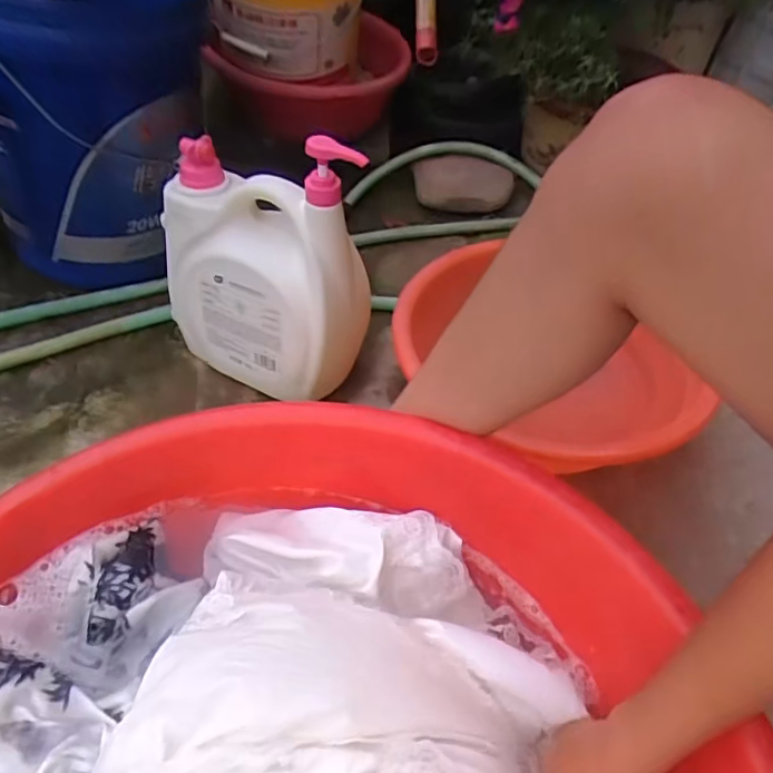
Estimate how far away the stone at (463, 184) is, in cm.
111.0
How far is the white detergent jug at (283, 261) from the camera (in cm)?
73.3
